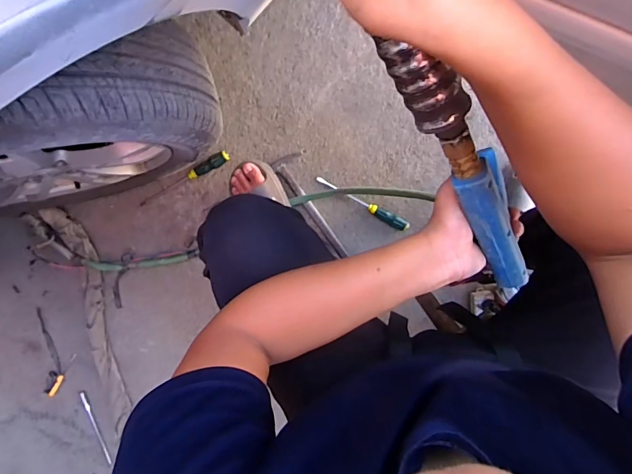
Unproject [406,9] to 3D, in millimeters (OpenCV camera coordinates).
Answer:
(51, -127, 219)

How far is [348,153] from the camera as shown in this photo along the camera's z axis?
950 millimetres

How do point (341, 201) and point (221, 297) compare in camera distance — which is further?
point (341, 201)

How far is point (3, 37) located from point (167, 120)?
23.7 centimetres

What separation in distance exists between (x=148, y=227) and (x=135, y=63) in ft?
1.845

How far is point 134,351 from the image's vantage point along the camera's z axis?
3.303 feet

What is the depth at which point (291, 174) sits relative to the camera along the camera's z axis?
940 mm

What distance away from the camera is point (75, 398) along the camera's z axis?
100.3cm

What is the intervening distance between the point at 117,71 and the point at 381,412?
465 mm

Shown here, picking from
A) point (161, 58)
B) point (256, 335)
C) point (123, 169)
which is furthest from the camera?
point (123, 169)

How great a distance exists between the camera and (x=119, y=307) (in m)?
0.985

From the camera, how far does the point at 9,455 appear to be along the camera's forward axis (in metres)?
1.042

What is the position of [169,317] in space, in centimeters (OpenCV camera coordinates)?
(-36.3, 19.9, 97.1)

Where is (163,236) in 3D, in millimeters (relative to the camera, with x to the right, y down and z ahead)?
(-382, -1, 981)

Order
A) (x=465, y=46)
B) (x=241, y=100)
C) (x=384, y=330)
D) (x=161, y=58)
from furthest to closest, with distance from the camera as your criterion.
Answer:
1. (x=241, y=100)
2. (x=384, y=330)
3. (x=161, y=58)
4. (x=465, y=46)

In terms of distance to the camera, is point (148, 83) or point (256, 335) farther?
point (148, 83)

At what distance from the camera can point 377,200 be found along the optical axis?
0.965m

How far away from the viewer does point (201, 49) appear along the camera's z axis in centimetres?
90.6

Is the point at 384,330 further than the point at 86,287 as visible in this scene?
No

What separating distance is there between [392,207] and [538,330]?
1.444 ft

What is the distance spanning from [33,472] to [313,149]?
1.130m

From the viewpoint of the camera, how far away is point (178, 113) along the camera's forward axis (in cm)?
54.1

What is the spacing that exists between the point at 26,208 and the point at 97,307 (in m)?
0.276
